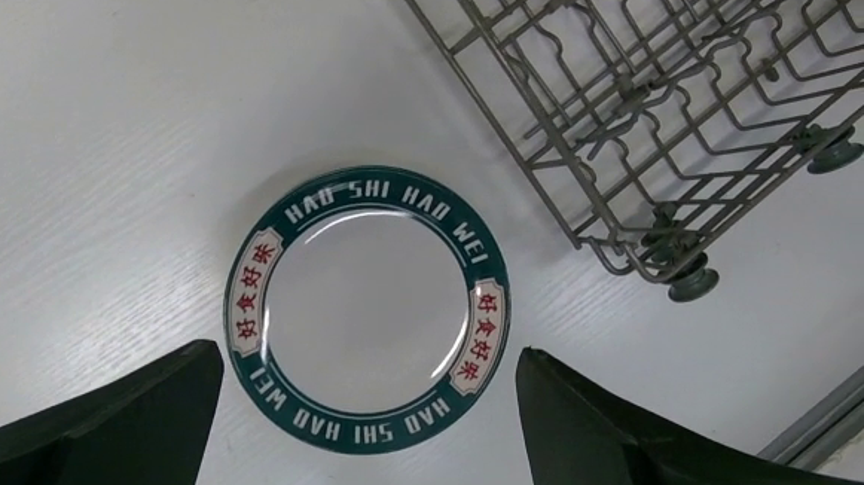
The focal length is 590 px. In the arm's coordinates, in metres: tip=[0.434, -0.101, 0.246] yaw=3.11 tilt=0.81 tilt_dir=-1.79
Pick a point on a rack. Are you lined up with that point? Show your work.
Rack: pixel (658, 92)
Spot straight below the gripper: (312, 287)
Gap right in the image ≈ 0.238 m
Gap up in the image ≈ 0.133 m
Image right, in the arm's axes = (cos(yaw), sin(yaw)) = (cos(3.11), sin(3.11)) = (-1.000, 0.032)
Image up, in the arm's axes = (-sin(yaw), cos(yaw)) = (-0.032, -1.000)
Move = gap right × image right + gap up × image up = 0.238 × (-1.000, 0.032) + 0.133 × (-0.032, -1.000) = (-0.242, -0.125) m
Target = tip + move = (0.434, -0.101) + (-0.242, -0.125) = (0.192, -0.226) m
Length of the move = √((-0.242)² + (-0.125)²) = 0.272 m
Lined up (within 0.02 m)? 0.272 ≥ 0.02, so no
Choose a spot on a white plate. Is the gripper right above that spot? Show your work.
White plate: pixel (369, 295)
Spot straight below the gripper: (312, 287)
Gap right in the image ≈ 0.036 m
Gap up in the image ≈ -0.006 m
Image right, in the arm's axes = (cos(yaw), sin(yaw)) = (cos(3.11), sin(3.11)) = (-1.000, 0.032)
Image up, in the arm's axes = (-sin(yaw), cos(yaw)) = (-0.032, -1.000)
Move = gap right × image right + gap up × image up = 0.036 × (-1.000, 0.032) + (-0.006) × (-0.032, -1.000) = (-0.036, 0.007) m
Target = tip + move = (0.434, -0.101) + (-0.036, 0.007) = (0.398, -0.094) m
Length of the move = √((-0.036)² + 0.007²) = 0.037 m
Lined up (within 0.02 m)? 0.037 ≥ 0.02, so no
